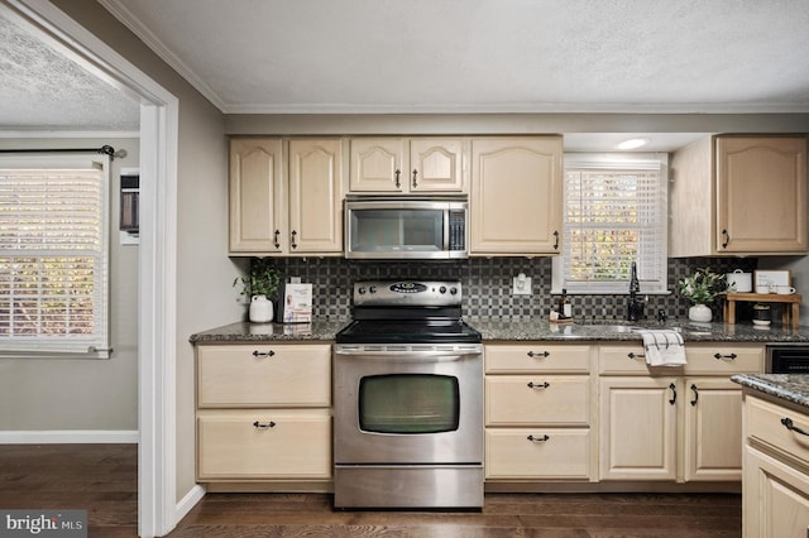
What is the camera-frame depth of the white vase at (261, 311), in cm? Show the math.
Edges: (261, 295), (261, 323)
True size across the line of sight ≈ 19.1 cm
Size in pixels = 323 − 295 = 28 px
Focal length ≈ 400 px
Depth = focal length × true size ÷ size in pixels = 400 × 19.1 ÷ 28 = 272.9 cm
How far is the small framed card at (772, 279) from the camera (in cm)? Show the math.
Edges: (753, 279), (791, 277)
True size across the line of sight ≈ 24.2 cm
Size in pixels = √((791 − 753)² + (279 − 277)²) = 38 px
Depth = focal length × true size ÷ size in pixels = 400 × 24.2 ÷ 38 = 254.7 cm
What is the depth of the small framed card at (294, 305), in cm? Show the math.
Edges: (294, 282), (294, 324)
True size across the line of sight ≈ 28.8 cm
Size in pixels = 324 − 282 = 42 px
Depth = focal length × true size ÷ size in pixels = 400 × 28.8 ÷ 42 = 274.3 cm
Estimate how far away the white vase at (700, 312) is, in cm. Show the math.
Edges: (688, 313), (712, 313)
True size across the line of sight ≈ 16.3 cm
Size in pixels = 712 − 688 = 24 px
Depth = focal length × true size ÷ size in pixels = 400 × 16.3 ÷ 24 = 271.7 cm
